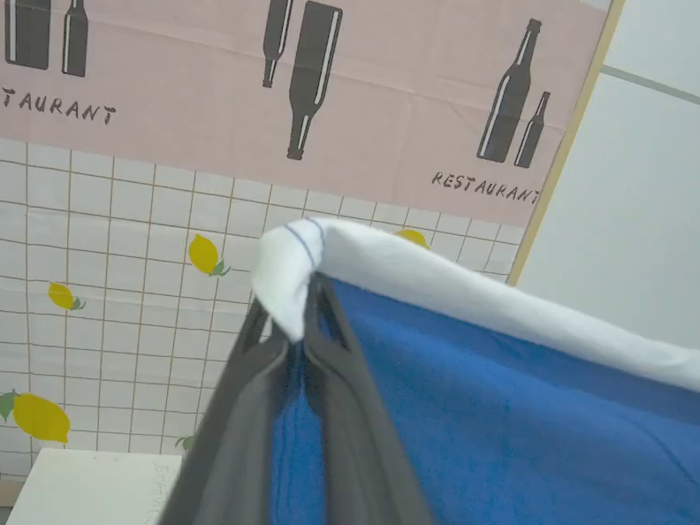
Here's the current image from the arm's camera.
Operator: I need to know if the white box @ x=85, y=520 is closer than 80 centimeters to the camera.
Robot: yes
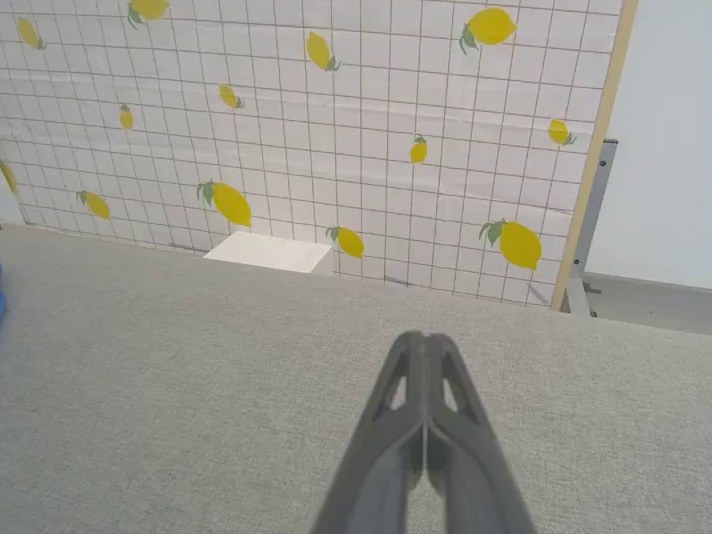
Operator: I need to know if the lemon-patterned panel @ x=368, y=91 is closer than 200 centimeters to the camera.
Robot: yes
